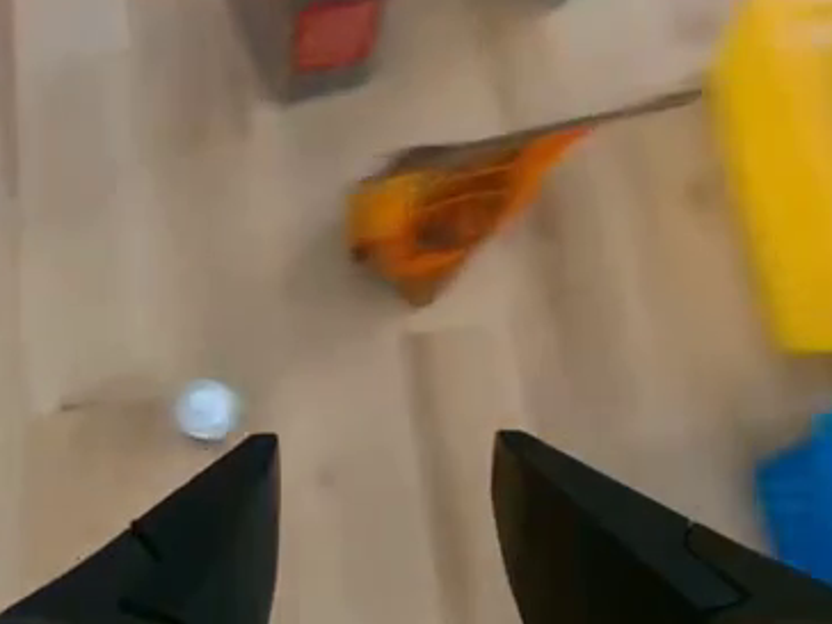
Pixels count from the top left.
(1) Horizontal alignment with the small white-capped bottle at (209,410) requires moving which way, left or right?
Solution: left
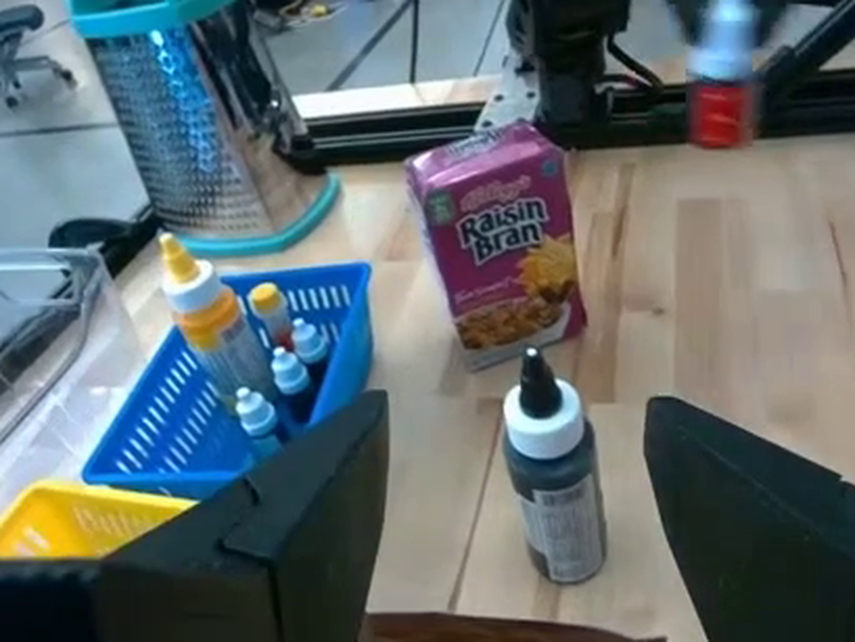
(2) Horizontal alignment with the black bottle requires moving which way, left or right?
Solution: right
